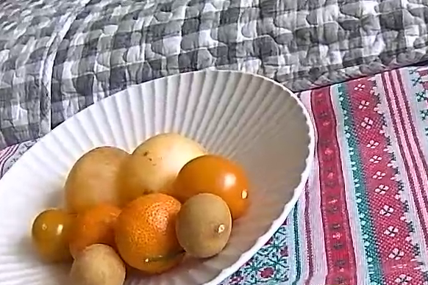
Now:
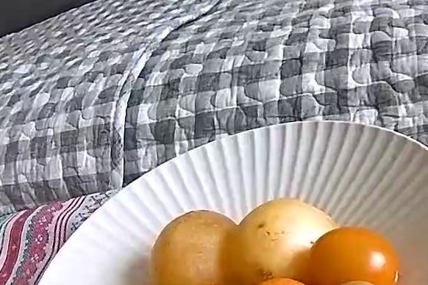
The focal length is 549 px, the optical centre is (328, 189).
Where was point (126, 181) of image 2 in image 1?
[51, 128]
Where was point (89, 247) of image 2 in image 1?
[17, 184]
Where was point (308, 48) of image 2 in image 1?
[206, 8]
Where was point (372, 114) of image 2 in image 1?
[256, 63]
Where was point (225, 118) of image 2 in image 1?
[134, 71]
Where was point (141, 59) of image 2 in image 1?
[67, 23]
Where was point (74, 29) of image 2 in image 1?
out of view
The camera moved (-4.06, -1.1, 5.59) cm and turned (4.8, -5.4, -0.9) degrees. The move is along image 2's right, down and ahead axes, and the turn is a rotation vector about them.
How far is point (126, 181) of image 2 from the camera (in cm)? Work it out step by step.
Same point in image 1: (51, 128)
Lens distortion: too large to triangulate
Depth ≈ 37.2 cm
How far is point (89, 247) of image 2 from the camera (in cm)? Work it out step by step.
Same point in image 1: (17, 184)
Lens distortion: too large to triangulate
Depth ≈ 27.7 cm
